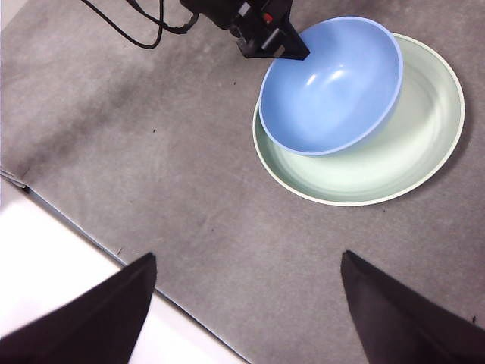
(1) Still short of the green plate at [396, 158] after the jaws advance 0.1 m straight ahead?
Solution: yes
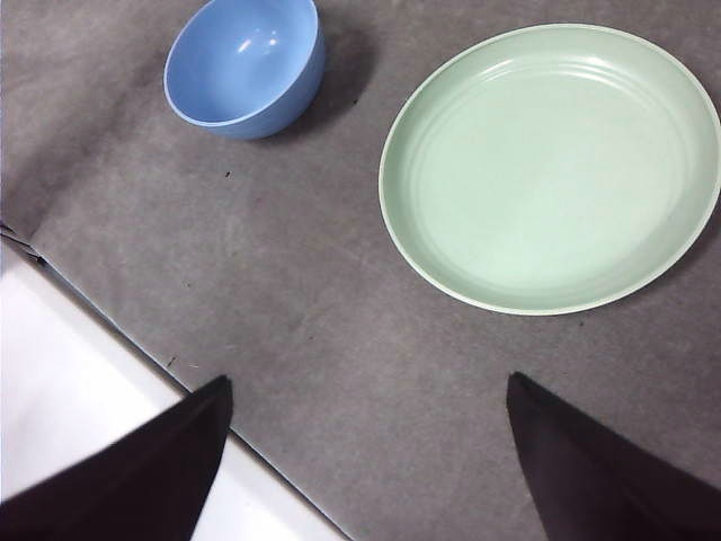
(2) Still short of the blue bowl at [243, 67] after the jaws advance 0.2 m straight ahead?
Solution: yes
